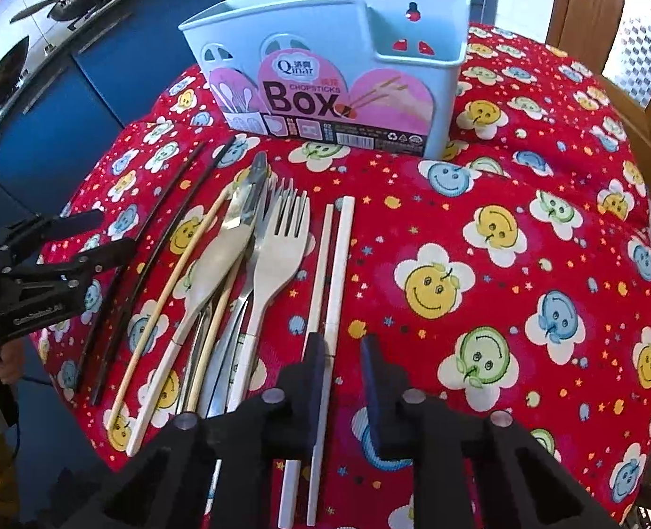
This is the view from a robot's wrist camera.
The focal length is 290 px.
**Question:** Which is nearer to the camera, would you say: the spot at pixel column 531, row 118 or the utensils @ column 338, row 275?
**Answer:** It looks like the utensils @ column 338, row 275 is nearer.

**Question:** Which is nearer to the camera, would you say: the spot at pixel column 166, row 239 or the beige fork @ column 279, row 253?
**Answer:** It looks like the beige fork @ column 279, row 253 is nearer.

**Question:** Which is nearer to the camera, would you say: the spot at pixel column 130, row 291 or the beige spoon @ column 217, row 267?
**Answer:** It looks like the beige spoon @ column 217, row 267 is nearer.

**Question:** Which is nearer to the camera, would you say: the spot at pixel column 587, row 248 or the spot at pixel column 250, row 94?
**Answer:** It looks like the spot at pixel column 587, row 248 is nearer.

